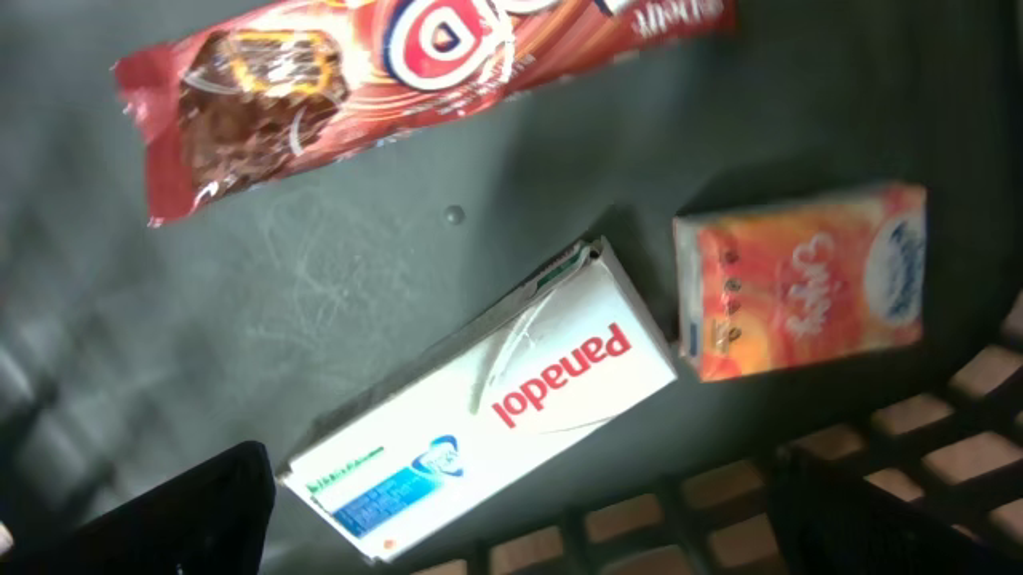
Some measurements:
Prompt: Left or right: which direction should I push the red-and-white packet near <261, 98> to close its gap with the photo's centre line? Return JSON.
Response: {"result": "right"}

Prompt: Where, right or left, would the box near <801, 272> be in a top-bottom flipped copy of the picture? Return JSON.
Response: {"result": "right"}

